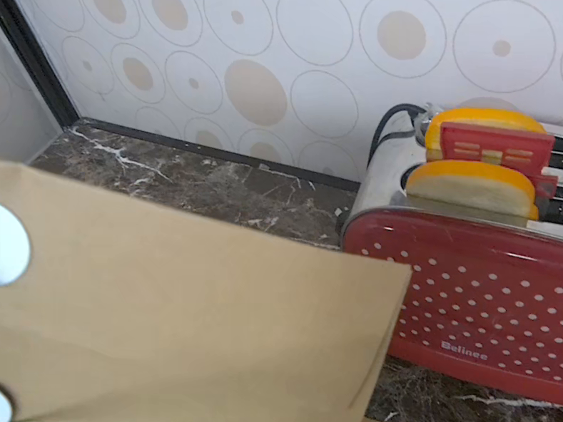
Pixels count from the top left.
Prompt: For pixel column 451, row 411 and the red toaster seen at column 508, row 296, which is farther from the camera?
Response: pixel column 451, row 411

